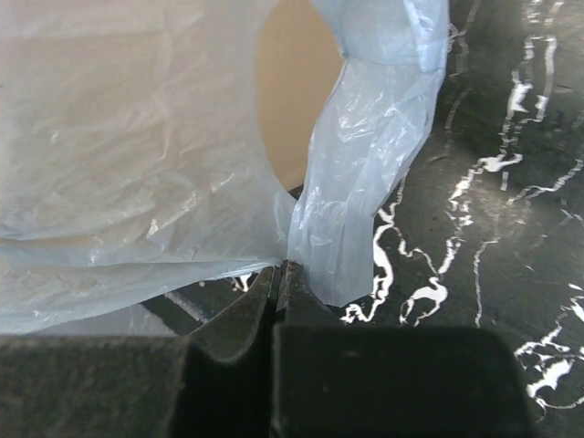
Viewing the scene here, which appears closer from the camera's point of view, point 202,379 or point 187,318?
point 202,379

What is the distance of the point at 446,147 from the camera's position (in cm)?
25.0

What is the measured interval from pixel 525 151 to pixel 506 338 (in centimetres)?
12.4

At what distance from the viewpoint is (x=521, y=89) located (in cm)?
21.8

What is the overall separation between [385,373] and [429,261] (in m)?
0.262

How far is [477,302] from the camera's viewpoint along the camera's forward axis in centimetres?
26.4

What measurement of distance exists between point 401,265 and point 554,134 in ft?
0.420

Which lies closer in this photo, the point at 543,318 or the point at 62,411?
the point at 62,411

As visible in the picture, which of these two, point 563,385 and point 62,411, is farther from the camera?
point 563,385

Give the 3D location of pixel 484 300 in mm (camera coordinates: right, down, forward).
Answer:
(129, 55, 260)

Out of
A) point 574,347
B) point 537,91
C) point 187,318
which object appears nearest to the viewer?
point 537,91

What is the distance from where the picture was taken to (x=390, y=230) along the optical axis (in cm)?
28.8

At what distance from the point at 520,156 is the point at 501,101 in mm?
34

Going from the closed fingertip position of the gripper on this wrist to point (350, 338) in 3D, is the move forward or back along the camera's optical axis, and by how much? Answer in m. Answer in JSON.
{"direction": "back", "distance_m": 0.116}

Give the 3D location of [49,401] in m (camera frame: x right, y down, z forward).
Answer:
(-0.018, 0.014, 0.030)

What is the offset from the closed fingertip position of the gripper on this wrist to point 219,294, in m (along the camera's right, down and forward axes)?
(-0.073, 0.062, 0.277)

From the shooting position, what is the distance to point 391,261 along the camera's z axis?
0.294 metres

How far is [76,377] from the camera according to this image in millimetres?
31

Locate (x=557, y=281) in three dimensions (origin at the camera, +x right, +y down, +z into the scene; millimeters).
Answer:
(160, 38, 232)

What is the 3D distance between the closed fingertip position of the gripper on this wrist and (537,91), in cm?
17.8

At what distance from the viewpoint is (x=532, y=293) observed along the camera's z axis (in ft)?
0.792

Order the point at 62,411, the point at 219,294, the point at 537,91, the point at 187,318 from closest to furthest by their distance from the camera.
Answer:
the point at 62,411, the point at 537,91, the point at 219,294, the point at 187,318

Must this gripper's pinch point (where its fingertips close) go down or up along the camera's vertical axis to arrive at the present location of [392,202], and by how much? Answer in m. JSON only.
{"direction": "up", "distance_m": 0.031}

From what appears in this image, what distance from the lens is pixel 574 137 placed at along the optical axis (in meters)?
0.209

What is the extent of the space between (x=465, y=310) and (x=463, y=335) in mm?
265

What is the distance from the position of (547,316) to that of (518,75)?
0.480 feet

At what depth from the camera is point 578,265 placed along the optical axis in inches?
8.80
